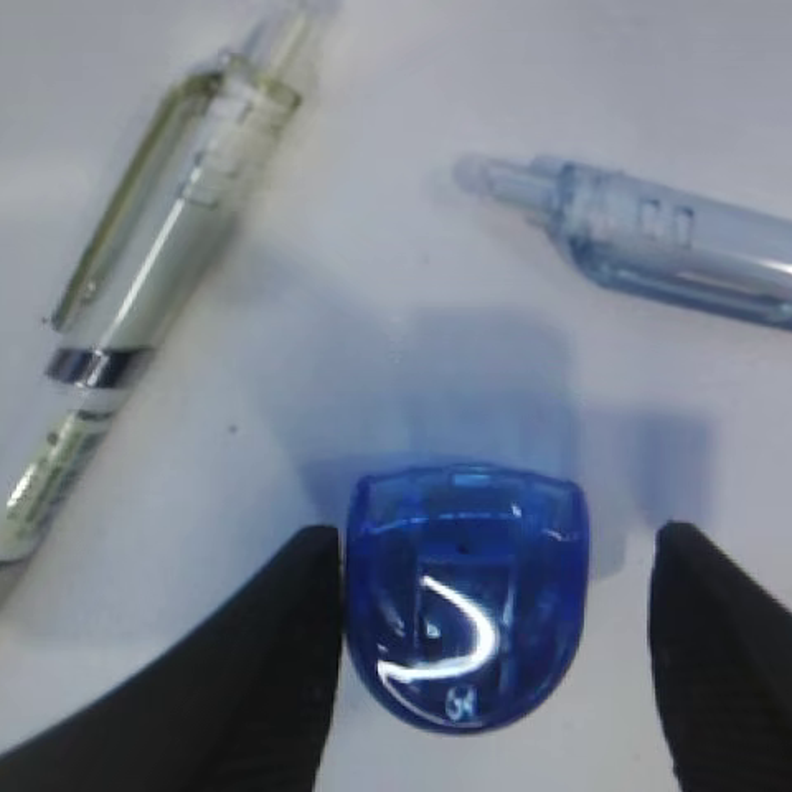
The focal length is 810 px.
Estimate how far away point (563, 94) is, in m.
0.12
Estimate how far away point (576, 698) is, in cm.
14.4
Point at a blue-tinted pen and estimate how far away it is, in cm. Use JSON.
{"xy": [731, 273], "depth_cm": 11.5}
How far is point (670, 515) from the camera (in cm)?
13.4
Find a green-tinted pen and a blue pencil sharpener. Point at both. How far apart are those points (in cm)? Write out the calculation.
Green-tinted pen: at (134, 282), depth ≈ 11.3 cm
Blue pencil sharpener: at (464, 591), depth ≈ 12.0 cm
Offset across the image ≈ 6.4 cm
Depth offset = 12.0 - 11.3 = 0.7 cm
Straight-line distance = sqrt(offset across the image^2 + depth offset^2) = sqrt(6.4^2 + 0.7^2) = 6.4 cm
